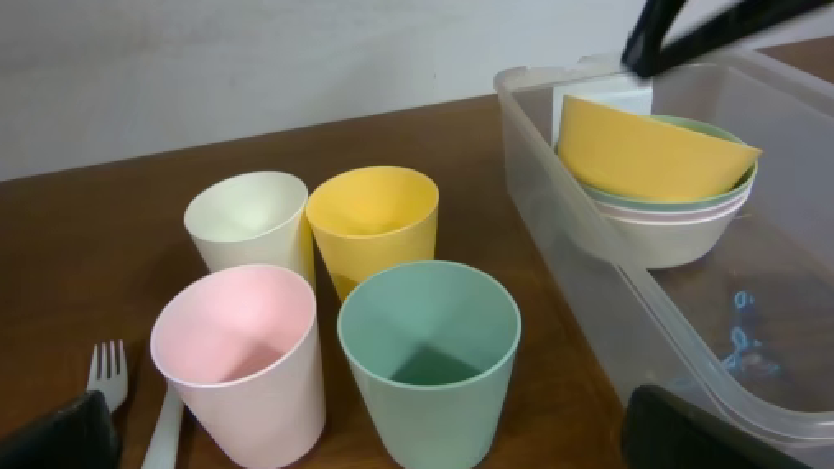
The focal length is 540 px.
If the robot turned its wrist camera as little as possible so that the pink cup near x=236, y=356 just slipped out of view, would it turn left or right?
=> right
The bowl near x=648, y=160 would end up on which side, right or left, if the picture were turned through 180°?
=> left
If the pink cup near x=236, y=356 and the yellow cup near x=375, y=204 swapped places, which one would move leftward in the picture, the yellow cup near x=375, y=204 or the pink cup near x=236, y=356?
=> the yellow cup
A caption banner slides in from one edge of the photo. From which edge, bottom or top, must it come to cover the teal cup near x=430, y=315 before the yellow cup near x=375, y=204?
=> bottom
